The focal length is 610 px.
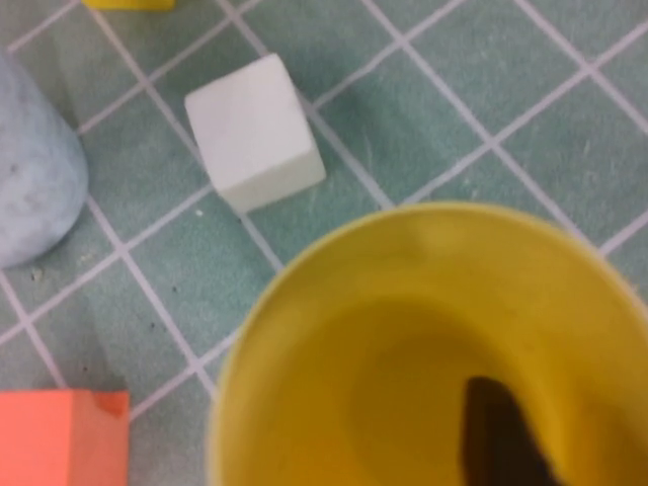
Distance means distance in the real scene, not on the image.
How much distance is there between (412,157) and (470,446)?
0.511ft

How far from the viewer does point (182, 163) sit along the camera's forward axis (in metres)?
0.24

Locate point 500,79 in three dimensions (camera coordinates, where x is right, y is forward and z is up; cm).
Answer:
(7.0, 23.4, 6.6)

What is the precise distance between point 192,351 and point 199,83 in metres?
0.11

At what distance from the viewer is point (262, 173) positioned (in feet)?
0.67

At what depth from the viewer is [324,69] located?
23.9 centimetres

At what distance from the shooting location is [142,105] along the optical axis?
0.25m

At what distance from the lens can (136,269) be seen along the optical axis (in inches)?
9.14

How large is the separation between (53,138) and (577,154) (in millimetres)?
182

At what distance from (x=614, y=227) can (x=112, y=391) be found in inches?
7.26

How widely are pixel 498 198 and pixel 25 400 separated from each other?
0.543ft

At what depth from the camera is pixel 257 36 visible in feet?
0.81

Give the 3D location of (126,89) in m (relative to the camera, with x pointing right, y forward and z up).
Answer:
(-0.077, 0.251, 0.066)

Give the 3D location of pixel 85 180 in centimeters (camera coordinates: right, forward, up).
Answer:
(-8.7, 23.3, 2.7)

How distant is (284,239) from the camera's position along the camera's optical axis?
0.23 m

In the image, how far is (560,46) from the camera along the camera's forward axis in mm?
232

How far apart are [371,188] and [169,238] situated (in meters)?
0.08

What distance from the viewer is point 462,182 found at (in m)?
0.23
